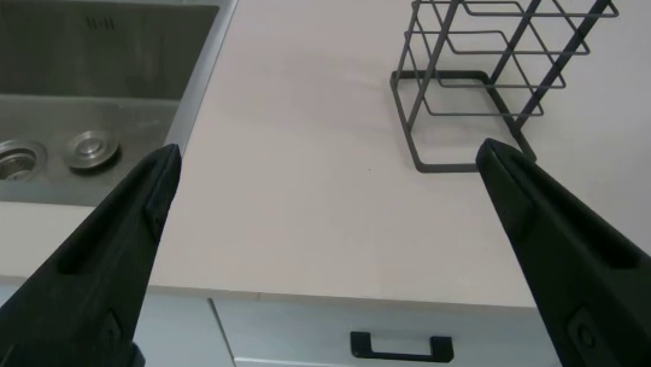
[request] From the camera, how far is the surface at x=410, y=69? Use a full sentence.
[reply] The surface at x=410, y=69 is at a depth of 44.2 cm.
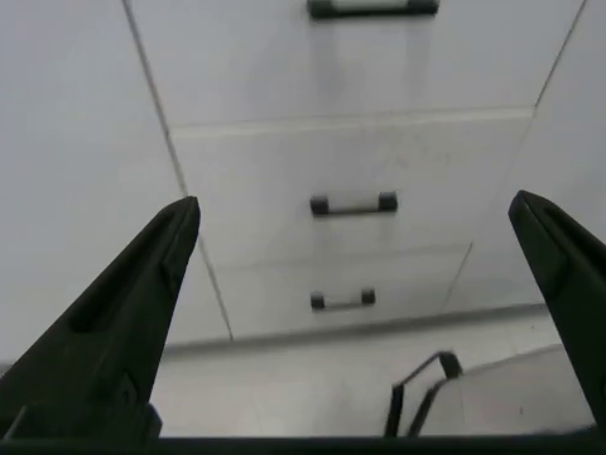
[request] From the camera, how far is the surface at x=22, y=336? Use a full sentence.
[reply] The surface at x=22, y=336 is at a depth of 61.5 cm.
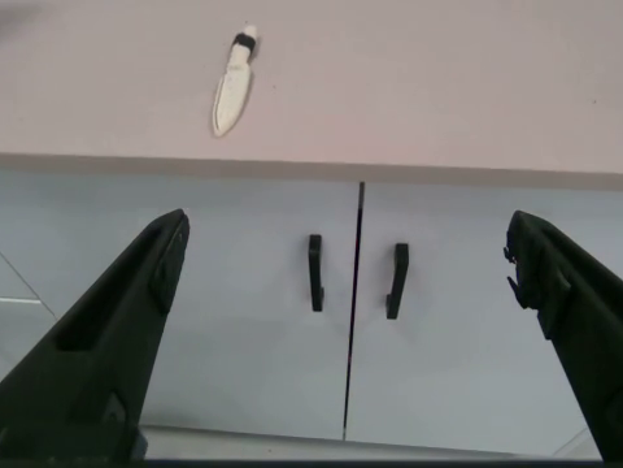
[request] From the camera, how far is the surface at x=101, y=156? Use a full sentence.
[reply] The surface at x=101, y=156 is at a depth of 33.4 cm.
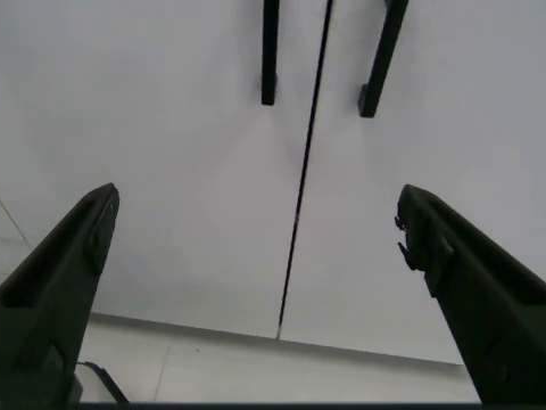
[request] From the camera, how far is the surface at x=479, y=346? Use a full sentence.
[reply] The surface at x=479, y=346 is at a depth of 8.9 cm.
